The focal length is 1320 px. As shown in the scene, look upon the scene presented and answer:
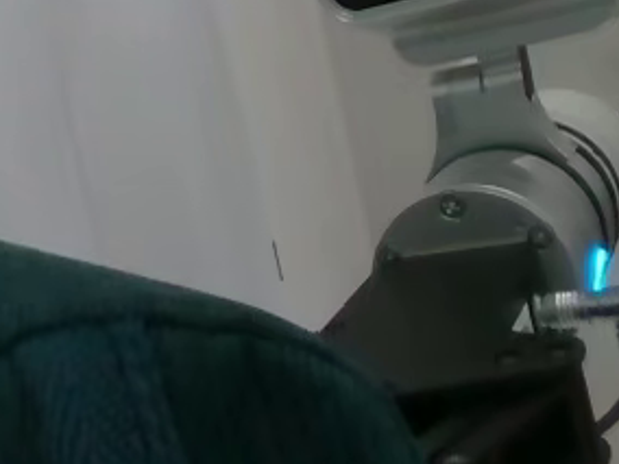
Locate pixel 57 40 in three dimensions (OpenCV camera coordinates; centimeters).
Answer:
(-18.9, -14.4, 98.1)

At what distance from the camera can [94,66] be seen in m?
1.033

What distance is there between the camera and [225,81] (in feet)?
4.254

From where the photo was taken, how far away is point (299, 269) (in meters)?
1.396

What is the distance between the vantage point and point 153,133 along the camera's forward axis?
1114mm

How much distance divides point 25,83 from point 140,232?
18.3cm

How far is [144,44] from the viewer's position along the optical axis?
1131 mm

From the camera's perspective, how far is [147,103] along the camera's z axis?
3.658 ft

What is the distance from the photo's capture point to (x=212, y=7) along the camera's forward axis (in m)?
1.300

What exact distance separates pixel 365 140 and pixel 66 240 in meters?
0.766

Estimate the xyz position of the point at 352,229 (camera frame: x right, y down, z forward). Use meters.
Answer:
(0.050, -0.003, 1.595)

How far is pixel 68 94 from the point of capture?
3.221ft

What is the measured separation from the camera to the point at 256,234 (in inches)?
51.15

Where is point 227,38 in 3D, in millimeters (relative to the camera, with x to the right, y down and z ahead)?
(-81, -195, 1324)
